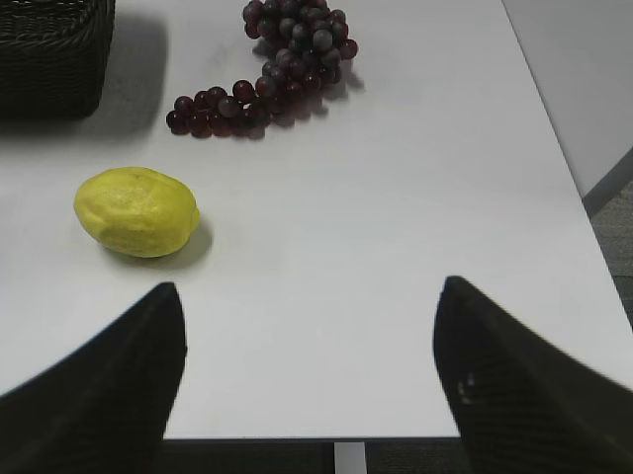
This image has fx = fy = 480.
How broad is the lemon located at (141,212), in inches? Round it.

3 inches.

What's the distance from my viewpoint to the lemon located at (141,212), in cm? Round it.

33 centimetres.

